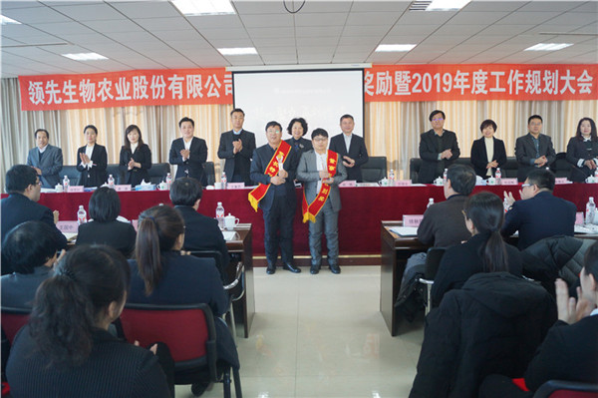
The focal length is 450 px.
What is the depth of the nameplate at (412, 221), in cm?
386.1
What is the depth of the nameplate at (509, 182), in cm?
563.8
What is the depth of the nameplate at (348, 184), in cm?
592.1
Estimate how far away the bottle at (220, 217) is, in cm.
386.1
